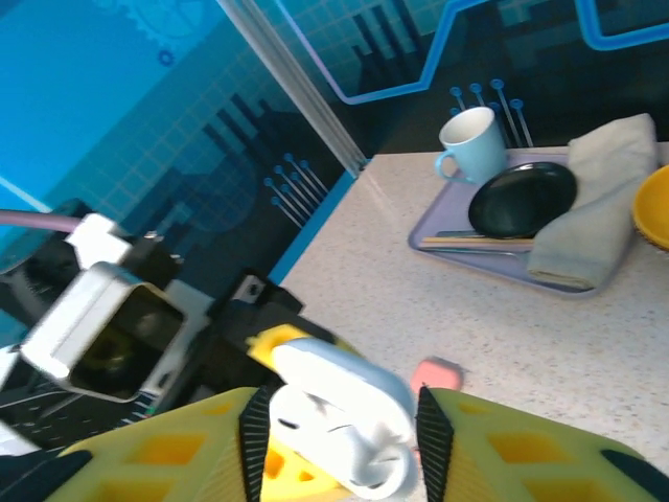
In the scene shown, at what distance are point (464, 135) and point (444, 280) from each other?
9.34 inches

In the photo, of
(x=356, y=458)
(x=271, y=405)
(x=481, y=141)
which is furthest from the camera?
(x=481, y=141)

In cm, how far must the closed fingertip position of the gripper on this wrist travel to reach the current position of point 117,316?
9.3

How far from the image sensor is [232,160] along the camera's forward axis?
2.704 feet

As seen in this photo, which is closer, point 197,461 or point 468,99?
point 197,461

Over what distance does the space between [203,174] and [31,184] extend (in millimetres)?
274

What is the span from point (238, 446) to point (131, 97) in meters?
0.774

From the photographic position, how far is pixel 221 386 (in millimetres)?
195

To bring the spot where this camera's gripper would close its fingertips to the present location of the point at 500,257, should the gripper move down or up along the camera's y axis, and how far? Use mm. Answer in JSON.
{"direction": "up", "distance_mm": 31}

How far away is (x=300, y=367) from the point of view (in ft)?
0.498

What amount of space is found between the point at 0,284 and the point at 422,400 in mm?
217

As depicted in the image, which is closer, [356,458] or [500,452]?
[500,452]

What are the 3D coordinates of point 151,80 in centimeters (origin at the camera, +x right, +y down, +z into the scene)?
(-32.5, -30.8, 71.3)

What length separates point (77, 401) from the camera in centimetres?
24.7

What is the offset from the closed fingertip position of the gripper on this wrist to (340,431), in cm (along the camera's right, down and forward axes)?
(0.0, 2.5, 4.5)

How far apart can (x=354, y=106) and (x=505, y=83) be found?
1.090 ft

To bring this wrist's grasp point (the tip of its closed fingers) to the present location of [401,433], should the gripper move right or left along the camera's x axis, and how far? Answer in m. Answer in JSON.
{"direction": "right", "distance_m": 0.019}

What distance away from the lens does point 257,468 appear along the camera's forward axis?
0.274 feet

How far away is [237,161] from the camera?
2.725ft

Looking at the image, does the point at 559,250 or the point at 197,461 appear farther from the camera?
the point at 559,250

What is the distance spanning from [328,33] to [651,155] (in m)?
0.539

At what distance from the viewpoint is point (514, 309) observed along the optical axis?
507 mm

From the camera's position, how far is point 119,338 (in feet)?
0.481

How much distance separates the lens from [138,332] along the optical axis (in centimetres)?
15.3

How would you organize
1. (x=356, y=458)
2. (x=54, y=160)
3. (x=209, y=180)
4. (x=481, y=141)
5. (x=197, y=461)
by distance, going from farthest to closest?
(x=209, y=180) → (x=54, y=160) → (x=481, y=141) → (x=356, y=458) → (x=197, y=461)

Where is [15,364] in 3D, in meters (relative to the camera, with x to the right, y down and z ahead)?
(-0.209, 0.071, 0.264)

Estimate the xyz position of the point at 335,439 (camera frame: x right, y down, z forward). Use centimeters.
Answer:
(0.0, 6.2, 13.7)
